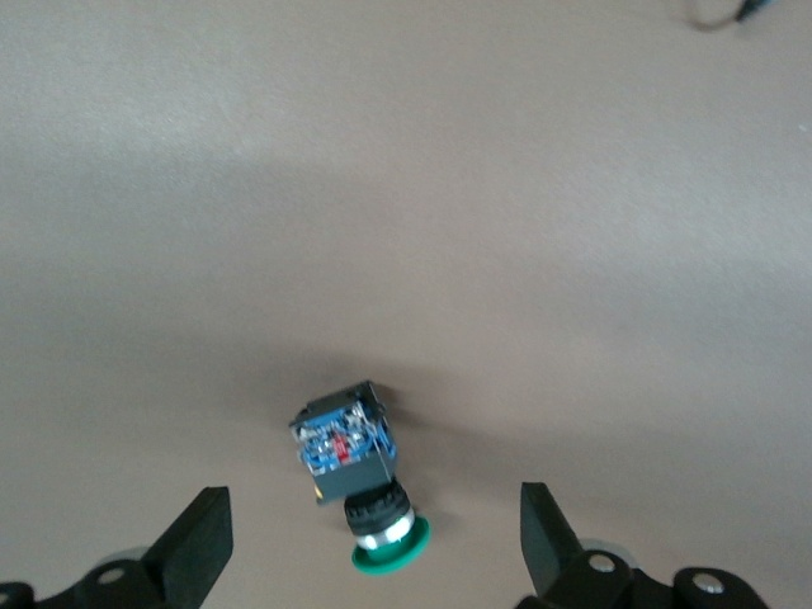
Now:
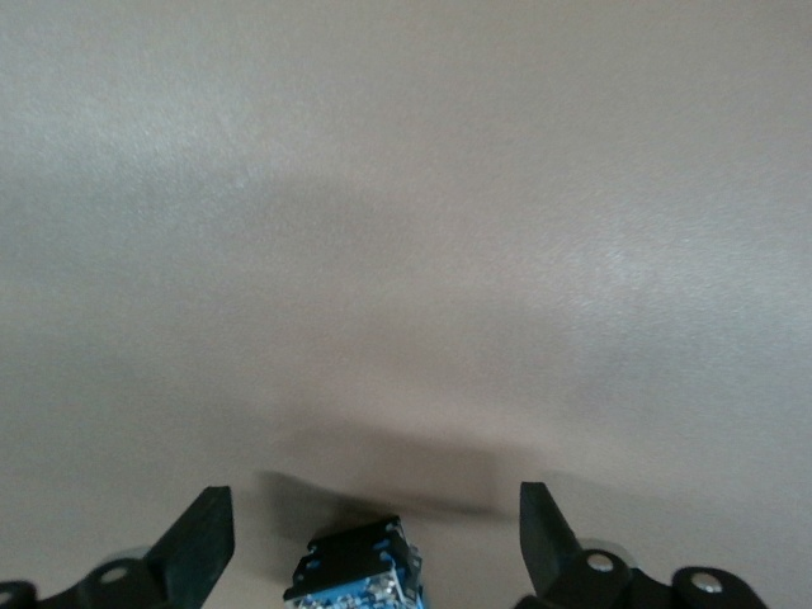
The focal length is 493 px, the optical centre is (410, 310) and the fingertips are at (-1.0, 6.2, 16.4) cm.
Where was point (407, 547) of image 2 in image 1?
[375, 399]
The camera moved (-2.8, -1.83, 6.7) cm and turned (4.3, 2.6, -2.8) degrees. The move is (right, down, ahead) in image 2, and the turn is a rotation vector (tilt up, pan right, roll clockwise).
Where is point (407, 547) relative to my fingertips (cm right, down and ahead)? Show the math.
Same point in image 1: (375, 399)
Lens distortion: small
Without the rotation = (375, 399) rotated by (-4.3, -2.6, 2.8) degrees = (346, 436)
Parallax in y = 436 − 547 = -111 px
Pixels from centre = 436 − 310 = 126 px
Depth = (focal length × move down − pixels from centre × move ahead) / parallax = (493 × (-1.83) − 126 × 6.7) / (-111) = (-902.19 − 844.2) / (-111) = -1746.39 / (-111) = 15.7 cm
Right of the camera = (x − centre x) × depth / focal length = (407 − 410) × 15.7 / 493 = -0.1 cm
Down from the camera = (y − centre y) × depth / focal length = (547 − 310) × 15.7 / 493 = 7.5 cm
From the fingertips = (right, down, depth) − fingertips = (-0.1, 7.5, 15.7) − (-1.0, 6.2, 16.4) = (0.9, 1.3, -0.7) cm
Between the fingers? maybe
